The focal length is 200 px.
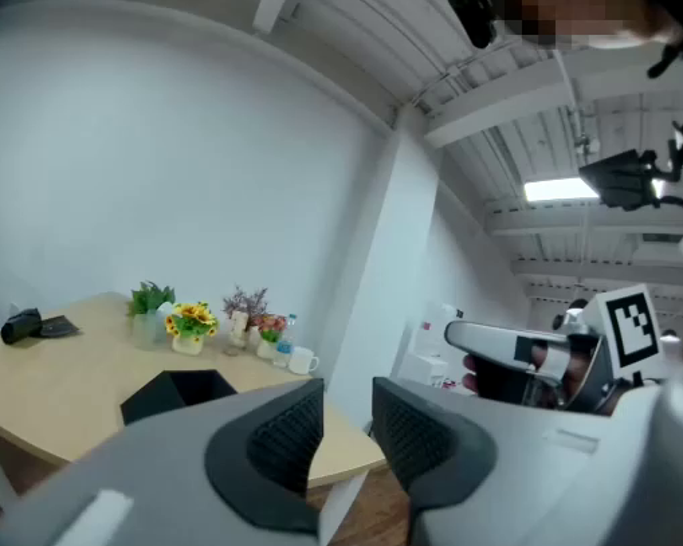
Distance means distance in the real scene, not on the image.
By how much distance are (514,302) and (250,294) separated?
507.0 centimetres

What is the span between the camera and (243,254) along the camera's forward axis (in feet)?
3.75

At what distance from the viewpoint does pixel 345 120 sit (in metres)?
1.39

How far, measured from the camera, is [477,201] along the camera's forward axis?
7.668 ft

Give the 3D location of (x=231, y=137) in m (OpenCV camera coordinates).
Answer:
(-0.666, -0.826, 1.032)

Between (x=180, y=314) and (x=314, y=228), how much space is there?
964mm

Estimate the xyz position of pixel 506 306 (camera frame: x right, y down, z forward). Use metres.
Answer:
(3.317, 0.639, 3.338)

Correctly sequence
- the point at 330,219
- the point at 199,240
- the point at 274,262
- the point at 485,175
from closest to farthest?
1. the point at 199,240
2. the point at 274,262
3. the point at 330,219
4. the point at 485,175

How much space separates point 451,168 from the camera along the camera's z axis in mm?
2001

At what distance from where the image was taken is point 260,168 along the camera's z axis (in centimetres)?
114.5

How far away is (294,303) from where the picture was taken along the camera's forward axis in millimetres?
1326

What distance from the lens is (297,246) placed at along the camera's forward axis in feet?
4.29

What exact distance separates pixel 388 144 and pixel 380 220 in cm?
75.8

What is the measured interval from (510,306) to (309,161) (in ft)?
15.12

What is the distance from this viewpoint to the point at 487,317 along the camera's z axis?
286.4 cm

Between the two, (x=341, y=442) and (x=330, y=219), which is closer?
(x=341, y=442)

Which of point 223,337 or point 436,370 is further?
point 436,370

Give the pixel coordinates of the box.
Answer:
(176, 393)
